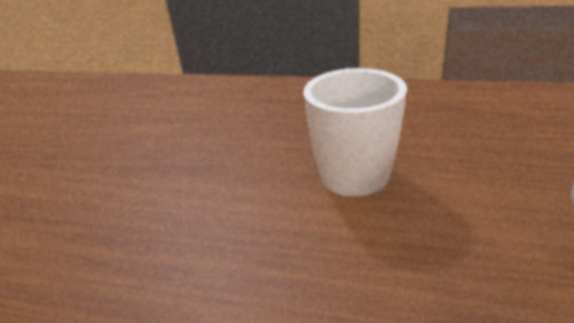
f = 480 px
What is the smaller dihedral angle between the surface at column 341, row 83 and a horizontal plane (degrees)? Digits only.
88
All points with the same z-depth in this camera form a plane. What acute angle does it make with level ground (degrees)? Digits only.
58
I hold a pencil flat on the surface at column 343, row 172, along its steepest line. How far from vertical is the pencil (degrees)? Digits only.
9
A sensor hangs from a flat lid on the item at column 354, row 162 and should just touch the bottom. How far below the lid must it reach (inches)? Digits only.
2.1
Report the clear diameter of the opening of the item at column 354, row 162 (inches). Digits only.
1.8
